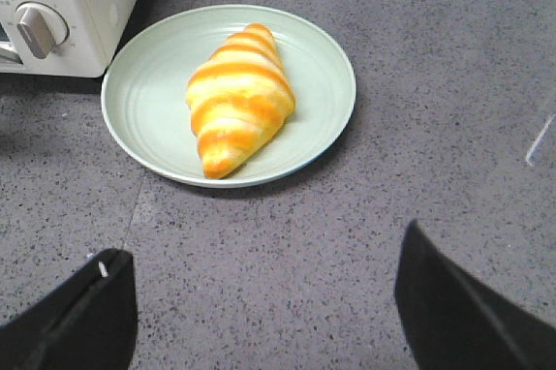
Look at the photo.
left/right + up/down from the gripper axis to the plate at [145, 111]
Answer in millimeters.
92 millimeters left and 35 millimeters down.
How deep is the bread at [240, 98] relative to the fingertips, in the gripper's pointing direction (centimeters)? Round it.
Approx. 23 centimeters.
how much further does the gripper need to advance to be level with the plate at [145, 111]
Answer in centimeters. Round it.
Approx. 27 centimeters.
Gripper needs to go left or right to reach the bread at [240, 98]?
Left.
